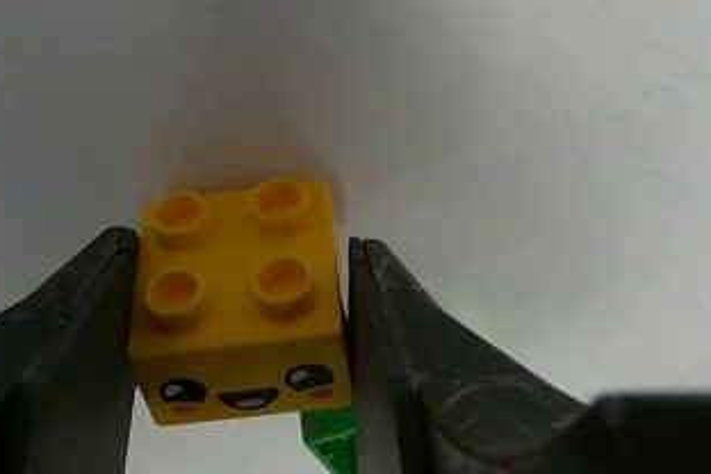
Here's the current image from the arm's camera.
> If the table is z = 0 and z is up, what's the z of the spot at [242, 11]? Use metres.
Its height is 0.000 metres.
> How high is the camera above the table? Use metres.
It's 0.109 metres up.
